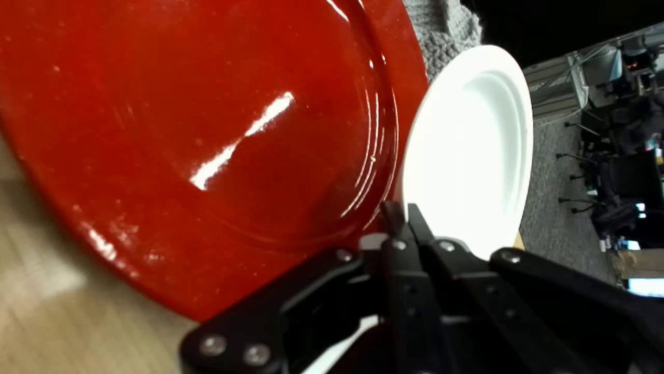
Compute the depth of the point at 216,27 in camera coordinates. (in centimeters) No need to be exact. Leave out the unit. 19
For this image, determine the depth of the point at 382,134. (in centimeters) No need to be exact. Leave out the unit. 26
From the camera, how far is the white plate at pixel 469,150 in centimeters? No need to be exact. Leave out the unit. 22
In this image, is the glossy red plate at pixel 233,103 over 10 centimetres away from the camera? Yep.
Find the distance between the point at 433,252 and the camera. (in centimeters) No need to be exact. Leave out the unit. 12
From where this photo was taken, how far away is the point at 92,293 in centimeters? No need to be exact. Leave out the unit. 14
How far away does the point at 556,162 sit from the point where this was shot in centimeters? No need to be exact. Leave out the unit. 346
